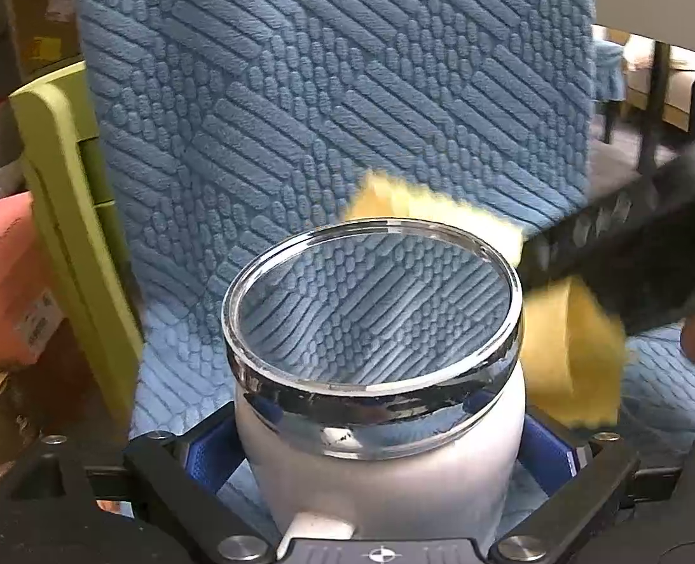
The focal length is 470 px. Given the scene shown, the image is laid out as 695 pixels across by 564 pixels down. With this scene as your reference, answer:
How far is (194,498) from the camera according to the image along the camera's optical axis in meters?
0.075

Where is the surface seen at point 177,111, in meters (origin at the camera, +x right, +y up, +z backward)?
(-0.102, 0.101, -0.257)

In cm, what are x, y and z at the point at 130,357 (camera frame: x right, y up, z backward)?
(-23.8, -8.1, -47.7)

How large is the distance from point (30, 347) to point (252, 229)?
1.398 feet

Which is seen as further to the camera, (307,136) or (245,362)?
(307,136)

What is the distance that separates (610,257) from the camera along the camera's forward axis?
144mm

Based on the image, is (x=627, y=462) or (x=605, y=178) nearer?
(x=627, y=462)

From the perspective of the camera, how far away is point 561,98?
29.4 cm

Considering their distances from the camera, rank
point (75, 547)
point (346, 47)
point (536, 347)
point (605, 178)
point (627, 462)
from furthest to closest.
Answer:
point (605, 178), point (346, 47), point (536, 347), point (627, 462), point (75, 547)

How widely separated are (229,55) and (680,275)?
251 millimetres

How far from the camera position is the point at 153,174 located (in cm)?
26.9

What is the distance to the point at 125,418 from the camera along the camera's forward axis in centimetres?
58.6

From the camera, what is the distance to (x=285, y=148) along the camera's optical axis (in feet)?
0.897

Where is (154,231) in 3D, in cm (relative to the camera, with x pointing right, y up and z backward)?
(-12.3, 3.2, -28.5)

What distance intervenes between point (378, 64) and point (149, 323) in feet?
0.727

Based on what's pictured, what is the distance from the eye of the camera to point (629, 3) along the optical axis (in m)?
0.426

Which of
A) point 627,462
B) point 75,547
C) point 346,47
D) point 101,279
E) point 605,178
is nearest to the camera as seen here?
point 75,547

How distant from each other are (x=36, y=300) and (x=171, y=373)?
38.7 centimetres

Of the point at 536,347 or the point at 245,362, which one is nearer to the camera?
the point at 245,362

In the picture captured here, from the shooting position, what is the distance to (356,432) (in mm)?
89

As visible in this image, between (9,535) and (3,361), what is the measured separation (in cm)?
60.3

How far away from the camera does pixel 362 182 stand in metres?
0.290

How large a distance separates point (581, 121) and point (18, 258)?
2.062 ft
